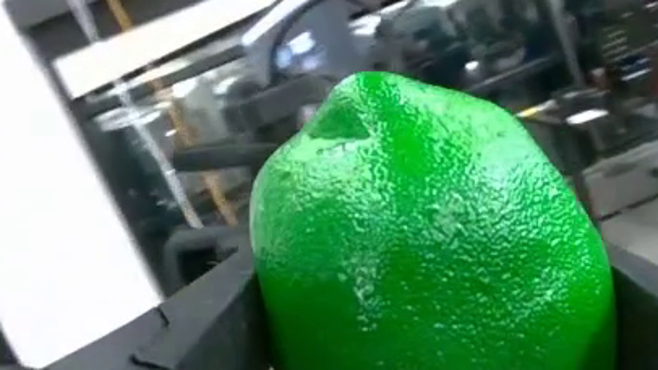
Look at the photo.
Is the point at column 452, row 195 in front of the point at column 102, row 310, as seen from the camera? Reply YES or NO.
YES
Give me the depth of the point at column 581, row 339.
approx. 8 centimetres
Check which of the point at column 221, row 33 and the point at column 516, row 195 is farther from the camera.
the point at column 221, row 33
How far is the point at column 70, row 145 from where the picture was taken?
approx. 346 centimetres
How far away does the point at column 180, row 198 sit from the point where this was shot?
approx. 375 centimetres
